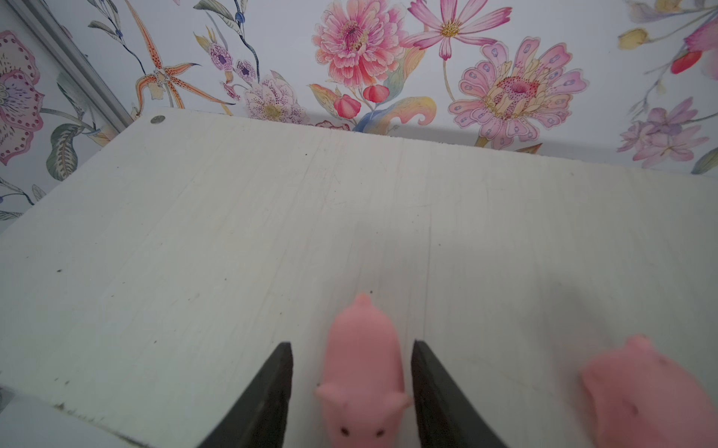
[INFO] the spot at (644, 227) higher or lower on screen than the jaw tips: higher
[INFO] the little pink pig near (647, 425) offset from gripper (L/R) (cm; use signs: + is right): +9.3
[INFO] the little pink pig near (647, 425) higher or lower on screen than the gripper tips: lower
